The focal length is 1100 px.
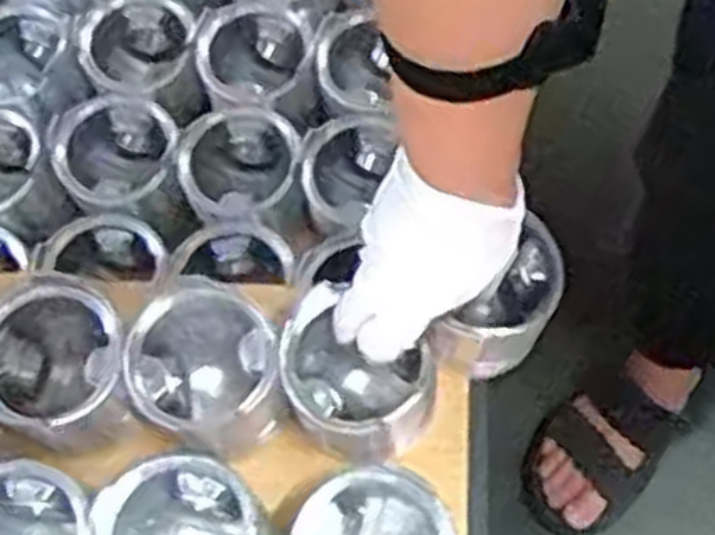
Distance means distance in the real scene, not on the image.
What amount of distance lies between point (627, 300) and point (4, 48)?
0.574 m

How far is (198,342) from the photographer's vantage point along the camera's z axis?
650 mm

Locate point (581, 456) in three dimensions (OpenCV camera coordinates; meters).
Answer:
(0.225, 0.190, 1.088)

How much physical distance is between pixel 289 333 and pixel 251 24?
32.1cm

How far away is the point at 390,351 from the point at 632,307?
472 mm

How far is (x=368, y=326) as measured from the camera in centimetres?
59.5

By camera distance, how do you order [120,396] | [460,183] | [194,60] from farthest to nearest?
[194,60], [120,396], [460,183]

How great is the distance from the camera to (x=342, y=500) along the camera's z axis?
1.901 ft

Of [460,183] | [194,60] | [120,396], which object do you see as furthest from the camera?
[194,60]

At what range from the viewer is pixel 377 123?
0.769 metres

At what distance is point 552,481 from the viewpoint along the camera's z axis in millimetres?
1083

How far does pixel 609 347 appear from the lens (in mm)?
1113

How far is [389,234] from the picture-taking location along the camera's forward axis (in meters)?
0.584

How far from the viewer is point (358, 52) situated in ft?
2.676

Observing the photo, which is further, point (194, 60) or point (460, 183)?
point (194, 60)

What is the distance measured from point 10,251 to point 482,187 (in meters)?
0.370

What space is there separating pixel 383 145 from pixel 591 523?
49.4cm

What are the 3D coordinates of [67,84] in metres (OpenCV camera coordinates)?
(-0.206, -0.131, 0.794)

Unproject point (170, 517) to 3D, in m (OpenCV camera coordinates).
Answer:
(-0.105, 0.141, 0.624)

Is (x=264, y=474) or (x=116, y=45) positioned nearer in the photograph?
(x=264, y=474)

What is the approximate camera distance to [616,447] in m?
1.097

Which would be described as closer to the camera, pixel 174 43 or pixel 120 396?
pixel 120 396

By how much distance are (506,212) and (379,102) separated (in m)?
0.248
